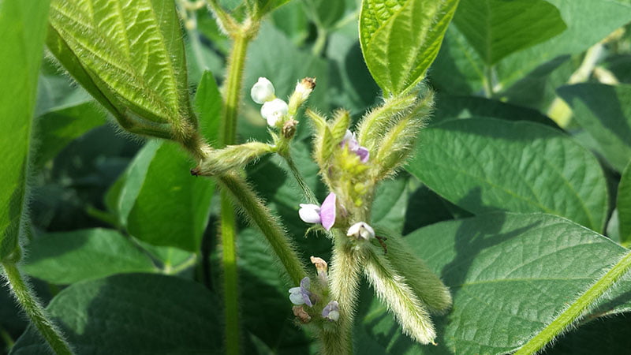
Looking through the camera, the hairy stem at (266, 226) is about 22 centimeters away.
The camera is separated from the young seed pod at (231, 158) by 20 centimeters.
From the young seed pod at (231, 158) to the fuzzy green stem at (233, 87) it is 6 centimeters.
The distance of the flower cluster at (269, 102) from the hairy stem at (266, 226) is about 3 centimeters.
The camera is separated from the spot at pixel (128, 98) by 21 centimeters.
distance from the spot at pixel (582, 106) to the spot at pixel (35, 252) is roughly 18 centimeters
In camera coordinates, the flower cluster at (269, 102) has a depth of 22 centimeters.
